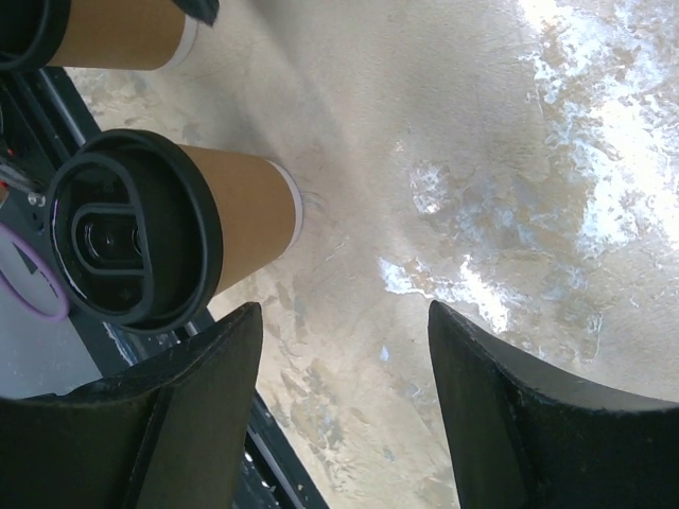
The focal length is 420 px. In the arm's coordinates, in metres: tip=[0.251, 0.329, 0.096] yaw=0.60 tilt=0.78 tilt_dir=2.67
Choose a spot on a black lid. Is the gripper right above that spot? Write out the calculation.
Black lid: pixel (34, 25)
Where the gripper would land: (413, 264)
Error right in the image ≈ -0.143 m
Error up in the image ≈ 0.110 m
Image right, in the arm's axes = (cos(yaw), sin(yaw)) = (cos(0.60), sin(0.60)) = (0.825, 0.565)
Image up, in the arm's axes = (-sin(yaw), cos(yaw)) = (-0.565, 0.825)
Move = error right × image right + error up × image up = -0.143 × (0.825, 0.565) + 0.110 × (-0.565, 0.825) = (-0.180, 0.010) m
Target = tip + move = (0.251, 0.329) + (-0.180, 0.010) = (0.071, 0.339) m
Distance to move = √((-0.180)² + 0.010²) = 0.180 m
Lined up (within 0.02 m)? 0.180 ≥ 0.02, so no
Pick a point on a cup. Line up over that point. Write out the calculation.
Cup: pixel (159, 223)
Where the gripper would land: (413, 264)
Error right in the image ≈ -0.065 m
Error up in the image ≈ 0.030 m
Image right, in the arm's axes = (cos(yaw), sin(yaw)) = (cos(0.60), sin(0.60)) = (0.825, 0.565)
Image up, in the arm's axes = (-sin(yaw), cos(yaw)) = (-0.565, 0.825)
Move = error right × image right + error up × image up = -0.065 × (0.825, 0.565) + 0.030 × (-0.565, 0.825) = (-0.071, -0.012) m
Target = tip + move = (0.251, 0.329) + (-0.071, -0.012) = (0.180, 0.317) m
Distance to move = √((-0.071)² + (-0.012)²) = 0.072 m
Already lined up (within 0.02 m)? 0.072 ≥ 0.02, so no
